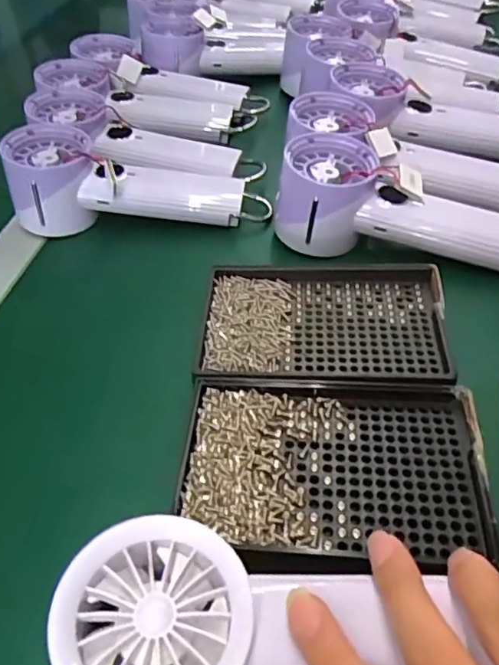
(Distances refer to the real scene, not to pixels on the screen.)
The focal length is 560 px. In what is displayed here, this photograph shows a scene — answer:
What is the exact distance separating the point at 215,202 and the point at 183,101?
6.52 inches

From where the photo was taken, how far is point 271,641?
193mm

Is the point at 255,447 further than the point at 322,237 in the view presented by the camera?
No

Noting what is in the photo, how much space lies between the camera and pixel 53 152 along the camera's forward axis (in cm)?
41.6

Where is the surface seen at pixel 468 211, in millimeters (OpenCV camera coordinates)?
(147, -81, 375)

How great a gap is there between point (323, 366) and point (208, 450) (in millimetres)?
82

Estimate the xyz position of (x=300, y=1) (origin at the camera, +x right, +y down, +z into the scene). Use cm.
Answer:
(6.5, -41.7, 69.9)

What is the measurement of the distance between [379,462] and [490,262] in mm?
169

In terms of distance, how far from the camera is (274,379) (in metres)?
0.29

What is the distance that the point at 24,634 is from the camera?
19.71 inches

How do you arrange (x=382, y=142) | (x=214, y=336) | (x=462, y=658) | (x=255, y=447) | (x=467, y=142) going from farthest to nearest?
1. (x=467, y=142)
2. (x=382, y=142)
3. (x=214, y=336)
4. (x=255, y=447)
5. (x=462, y=658)

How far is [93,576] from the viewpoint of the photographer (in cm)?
18.9

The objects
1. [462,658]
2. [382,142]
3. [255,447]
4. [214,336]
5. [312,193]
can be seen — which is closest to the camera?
[462,658]

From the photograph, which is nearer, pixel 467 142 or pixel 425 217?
pixel 425 217

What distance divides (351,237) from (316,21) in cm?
29.0

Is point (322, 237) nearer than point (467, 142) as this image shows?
Yes

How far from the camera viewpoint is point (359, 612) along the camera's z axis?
20.3 centimetres

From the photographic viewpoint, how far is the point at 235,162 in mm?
443

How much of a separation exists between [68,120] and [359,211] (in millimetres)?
254

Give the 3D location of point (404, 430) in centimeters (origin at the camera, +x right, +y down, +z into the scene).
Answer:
(7.6, 4.8, 27.8)

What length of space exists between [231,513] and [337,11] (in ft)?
1.73

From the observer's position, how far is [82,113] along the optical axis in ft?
1.51

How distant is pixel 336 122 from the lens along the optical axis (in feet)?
1.39
